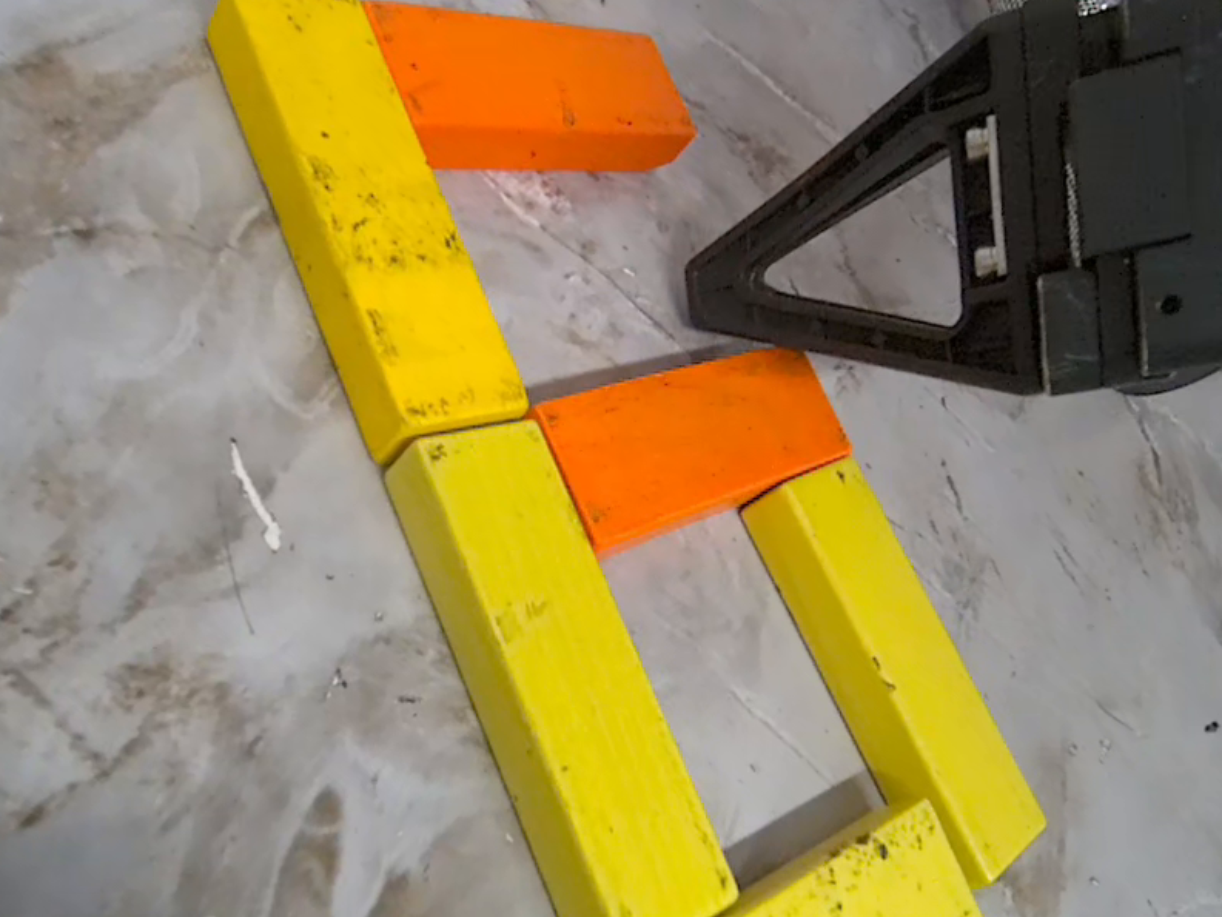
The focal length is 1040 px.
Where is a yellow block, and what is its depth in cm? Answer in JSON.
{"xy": [376, 251], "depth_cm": 18.7}
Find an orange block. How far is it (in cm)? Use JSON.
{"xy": [520, 97], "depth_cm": 22.6}
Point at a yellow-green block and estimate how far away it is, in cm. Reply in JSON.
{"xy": [931, 745], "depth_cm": 22.2}
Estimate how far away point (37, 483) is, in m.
0.155
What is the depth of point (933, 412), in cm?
30.0
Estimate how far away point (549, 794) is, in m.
0.170
